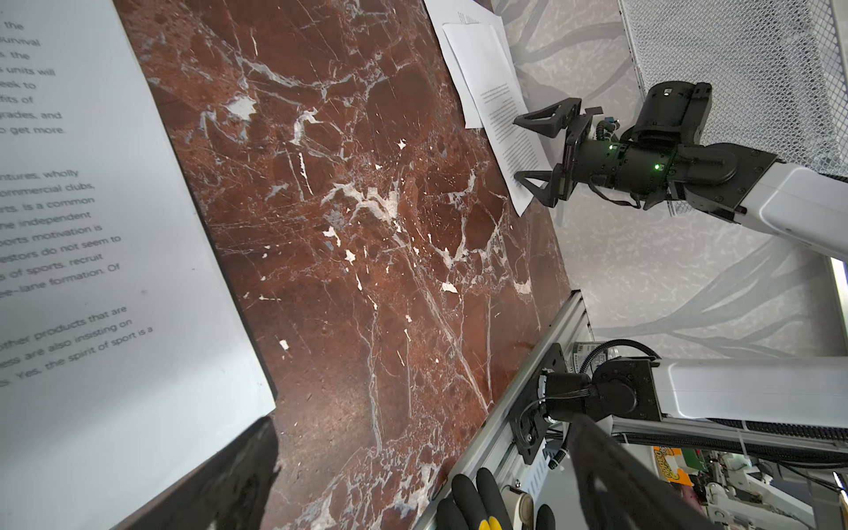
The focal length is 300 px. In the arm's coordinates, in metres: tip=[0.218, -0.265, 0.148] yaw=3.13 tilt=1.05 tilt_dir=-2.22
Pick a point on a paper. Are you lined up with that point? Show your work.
Paper: at (134, 385)
Where the gripper would land if it went straight down: (262, 403)
Offset right in the picture ~ -0.060 m
Offset up in the picture ~ 0.012 m
Picture right, in the arm's axes = (cos(yaw), sin(yaw)) = (cos(3.13), sin(3.13)) = (-1.000, 0.012)
Picture up, in the arm's axes = (-sin(yaw), cos(yaw)) = (-0.012, -1.000)
Move = offset right * picture right + offset up * picture up = -0.060 * (-1.000, 0.012) + 0.012 * (-0.012, -1.000) = (0.060, -0.013) m
Target = tip + move = (0.218, -0.265) + (0.060, -0.013) = (0.278, -0.278) m
Length of the move = sqrt(0.060**2 + (-0.013)**2) = 0.061 m
Lined up (within 0.02 m)? 0.061 >= 0.02, so no
